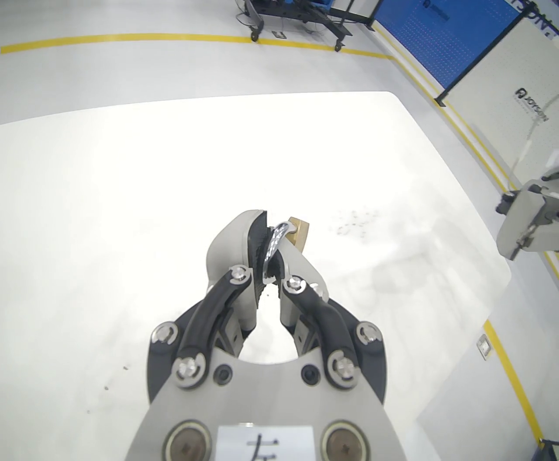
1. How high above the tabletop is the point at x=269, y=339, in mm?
0 mm
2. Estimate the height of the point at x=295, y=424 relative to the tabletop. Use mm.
211 mm
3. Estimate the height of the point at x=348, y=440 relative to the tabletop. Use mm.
215 mm
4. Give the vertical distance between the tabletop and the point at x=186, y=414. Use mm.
200 mm
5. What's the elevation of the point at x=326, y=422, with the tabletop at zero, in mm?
213 mm
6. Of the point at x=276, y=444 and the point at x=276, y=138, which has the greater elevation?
the point at x=276, y=444
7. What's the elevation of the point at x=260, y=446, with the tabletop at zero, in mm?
209 mm
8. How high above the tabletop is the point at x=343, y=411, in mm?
213 mm
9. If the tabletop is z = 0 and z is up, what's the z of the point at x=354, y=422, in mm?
214 mm
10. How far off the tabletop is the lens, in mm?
270 mm
